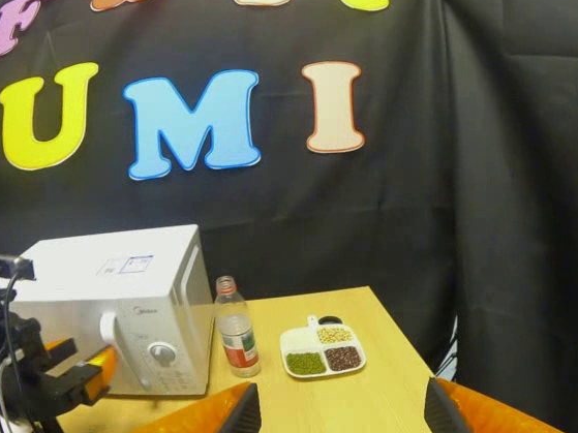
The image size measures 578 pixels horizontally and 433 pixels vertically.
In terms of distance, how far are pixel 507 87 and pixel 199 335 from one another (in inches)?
35.55

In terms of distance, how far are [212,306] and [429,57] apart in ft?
3.248

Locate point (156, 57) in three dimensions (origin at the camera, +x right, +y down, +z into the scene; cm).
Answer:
(-36.3, -48.1, 73.5)

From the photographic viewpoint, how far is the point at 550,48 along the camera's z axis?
44.5 centimetres

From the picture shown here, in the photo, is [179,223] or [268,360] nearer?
[268,360]

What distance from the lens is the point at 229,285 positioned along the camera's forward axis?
0.504 m

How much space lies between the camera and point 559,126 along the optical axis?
0.480 metres

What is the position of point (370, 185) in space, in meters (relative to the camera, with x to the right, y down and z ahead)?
(0.232, -0.104, 0.928)

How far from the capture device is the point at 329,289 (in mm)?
966

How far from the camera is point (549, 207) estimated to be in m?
0.546

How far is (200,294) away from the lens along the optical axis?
1.997ft

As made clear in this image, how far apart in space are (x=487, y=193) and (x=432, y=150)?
0.257 meters

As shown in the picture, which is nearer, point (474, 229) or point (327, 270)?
point (474, 229)

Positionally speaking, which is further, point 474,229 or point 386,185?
point 386,185

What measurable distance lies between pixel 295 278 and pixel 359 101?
23.78 inches

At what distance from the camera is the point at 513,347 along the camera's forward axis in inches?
24.95

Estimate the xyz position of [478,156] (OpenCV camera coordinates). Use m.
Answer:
(0.475, -0.188, 0.736)

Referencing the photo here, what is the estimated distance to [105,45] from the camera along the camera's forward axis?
0.686 metres

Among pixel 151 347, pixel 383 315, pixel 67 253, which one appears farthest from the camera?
pixel 383 315

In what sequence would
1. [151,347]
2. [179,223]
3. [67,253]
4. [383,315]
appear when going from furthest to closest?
[179,223] > [383,315] > [67,253] > [151,347]

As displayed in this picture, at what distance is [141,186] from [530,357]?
43.78 inches

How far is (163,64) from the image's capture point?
0.745m

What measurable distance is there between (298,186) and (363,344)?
49.7 cm
